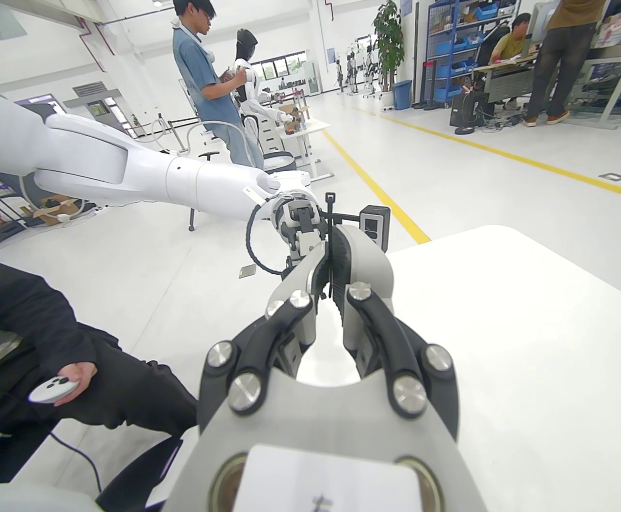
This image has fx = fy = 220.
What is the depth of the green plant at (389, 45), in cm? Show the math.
True size ≈ 47.7 cm
Edges: (377, 47), (403, 43)
Size in the image = √((403 - 377)² + (47 - 43)²) = 26 px
Depth = focal length · true size / size in the image = 220 · 47.7 / 26 = 403.6 cm
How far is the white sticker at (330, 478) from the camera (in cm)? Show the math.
True size ≈ 3.5 cm
Edges: (242, 478), (417, 478)
Size in the image = 417 - 242 = 175 px
Depth = focal length · true size / size in the image = 220 · 3.5 / 175 = 4.4 cm
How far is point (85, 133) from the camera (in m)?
0.29
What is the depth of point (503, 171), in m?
2.06
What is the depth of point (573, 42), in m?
2.14
